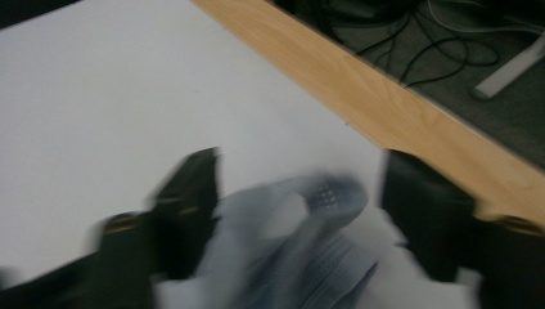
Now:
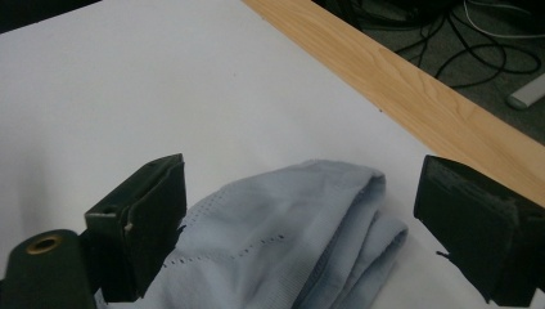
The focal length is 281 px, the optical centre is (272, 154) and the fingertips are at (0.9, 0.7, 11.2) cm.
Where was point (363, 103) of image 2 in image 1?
[329, 117]
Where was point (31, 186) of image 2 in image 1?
out of view
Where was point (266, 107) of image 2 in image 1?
[232, 124]
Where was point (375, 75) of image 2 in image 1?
[341, 84]
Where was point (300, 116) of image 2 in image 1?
[266, 133]
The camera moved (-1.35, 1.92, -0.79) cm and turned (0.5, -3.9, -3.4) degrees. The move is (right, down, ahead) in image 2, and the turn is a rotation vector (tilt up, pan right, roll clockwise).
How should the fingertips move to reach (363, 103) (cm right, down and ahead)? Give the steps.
Same point in image 1: (329, 117)
Lens distortion: small
Corrected for the turn = (329, 117) rotated by (-0.5, 3.9, 3.4) degrees = (351, 123)
Shift in y = 123 − 103 = 20 px
Pixels from centre = 123 − 154 = -31 px
Depth = (focal length × move down − pixels from centre × move ahead) / shift = (281 × 1.92 − (-31) × (-0.79)) / 20 = (539.52 − 24.49) / 20 = 515.03 / 20 = 25.8 cm
Right of the camera = (x − centre x) × depth / focal length = (363 − 272) × 25.8 / 281 = 8.4 cm
Down from the camera = (y − centre y) × depth / focal length = (103 − 154) × 25.8 / 281 = -4.7 cm
From the fingertips = (right, down, depth) − fingertips = (8.4, -4.7, 25.8) − (0.9, 0.7, 11.2) = (7.5, -5.4, 14.6) cm
Between the fingers? no
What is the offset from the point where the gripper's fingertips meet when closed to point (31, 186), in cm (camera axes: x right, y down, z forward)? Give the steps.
Same point in image 1: out of view, so can't triangulate
Depth by eye ≈ 23.7 cm
Right of the camera ≈ -20.6 cm
Down from the camera ≈ 2.7 cm
From the fingertips = (right, down, depth) − fingertips = (-20.6, 2.7, 23.7) − (0.9, 0.7, 11.2) = (-21.5, 2.0, 12.5) cm
Between the fingers? no
